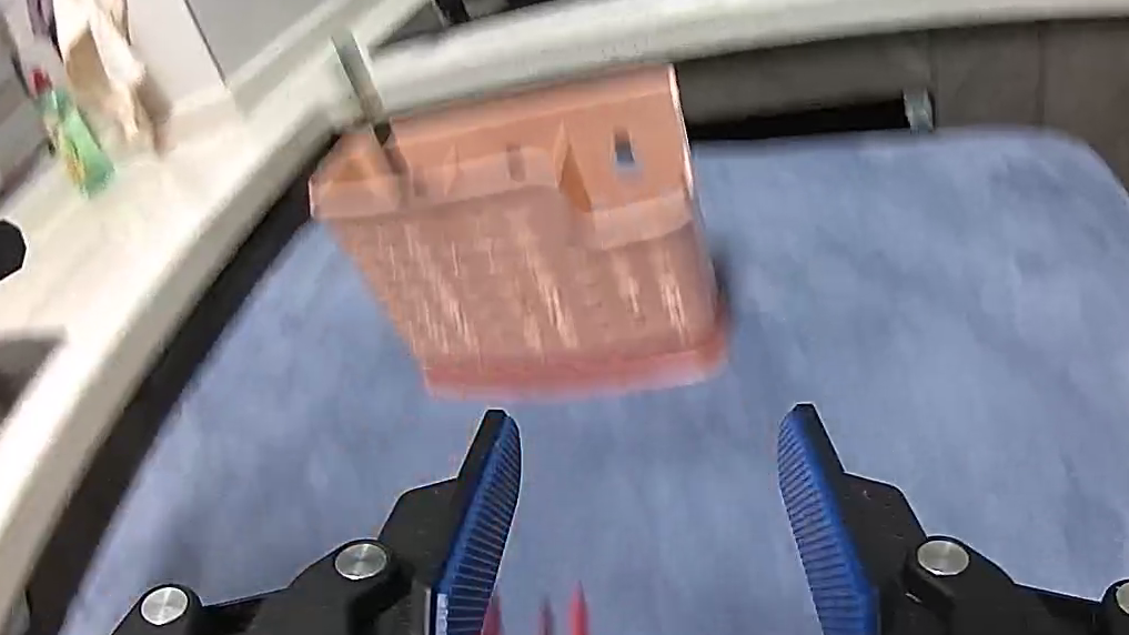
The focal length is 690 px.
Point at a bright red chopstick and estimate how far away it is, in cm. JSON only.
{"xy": [578, 612], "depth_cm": 27.3}
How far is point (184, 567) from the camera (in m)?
0.323
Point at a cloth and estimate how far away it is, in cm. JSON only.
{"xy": [103, 71], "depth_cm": 68.1}
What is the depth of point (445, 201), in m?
0.297
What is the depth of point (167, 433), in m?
0.423
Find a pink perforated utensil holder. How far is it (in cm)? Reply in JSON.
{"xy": [535, 251], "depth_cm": 31.5}
